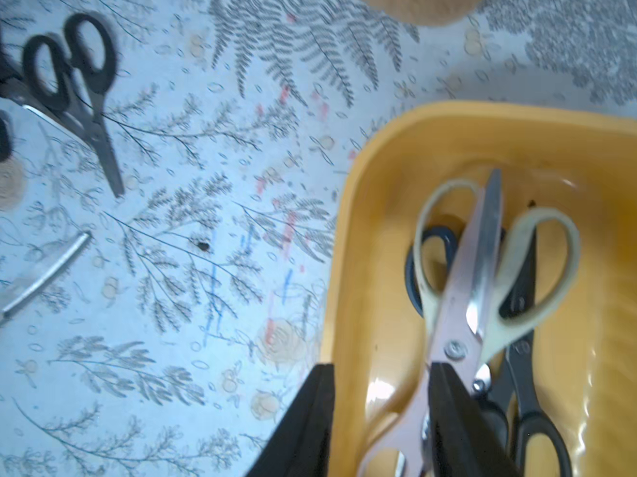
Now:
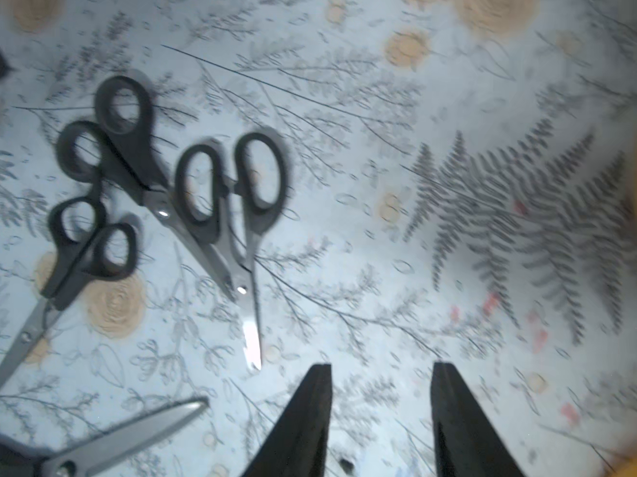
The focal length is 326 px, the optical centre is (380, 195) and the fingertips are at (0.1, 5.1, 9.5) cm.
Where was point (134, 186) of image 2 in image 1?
out of view
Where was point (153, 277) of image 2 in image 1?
[27, 153]
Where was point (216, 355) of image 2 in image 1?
[89, 197]
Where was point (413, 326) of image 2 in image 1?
[231, 129]
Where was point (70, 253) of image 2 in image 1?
out of view
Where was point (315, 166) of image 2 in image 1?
[134, 31]
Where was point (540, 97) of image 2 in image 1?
out of view
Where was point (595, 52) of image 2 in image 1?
out of view
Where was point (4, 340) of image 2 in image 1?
out of view
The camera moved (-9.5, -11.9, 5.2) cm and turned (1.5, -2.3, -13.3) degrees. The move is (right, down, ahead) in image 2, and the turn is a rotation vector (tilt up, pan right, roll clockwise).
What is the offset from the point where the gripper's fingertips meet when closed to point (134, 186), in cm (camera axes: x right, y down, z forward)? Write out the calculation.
Match in image 1: out of view, so can't triangulate
Depth by eye ≈ 18.1 cm
Right of the camera = (x - centre x) × depth / focal length = (134 - 380) × 18.1 / 326 = -13.7 cm
Down from the camera = (y - centre y) × depth / focal length = (186 - 195) × 18.1 / 326 = -0.5 cm
Offset = (right, down, depth) - fingertips = (-13.7, -0.5, 18.1) - (0.1, 5.1, 9.5) = (-13.8, -5.6, 8.6) cm
Would the fingertips close on that exact spot? no
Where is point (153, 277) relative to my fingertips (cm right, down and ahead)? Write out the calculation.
Match in image 1: (27, 153)
Lens distortion: small
Corrected for the turn = (27, 153) rotated by (-1.5, 2.3, 13.3) degrees = (73, 88)
Shift in y = 88 - 277 = -189 px
Pixels from centre = 88 - 195 = -107 px
Depth = (focal length × move down - pixels from centre × move ahead) / shift = (326 × (-11.9) - (-107) × 5.2) / (-189) = (-3879.4 - (-556.4)) / (-189) = -3323 / (-189) = 17.6 cm
Right of the camera ≈ -12.3 cm
Down from the camera ≈ 4.1 cm
Offset = (right, down, depth) - fingertips = (-12.3, 4.1, 17.6) - (0.1, 5.1, 9.5) = (-12.4, -1.0, 8.1) cm
Would the fingertips close on that exact spot? no
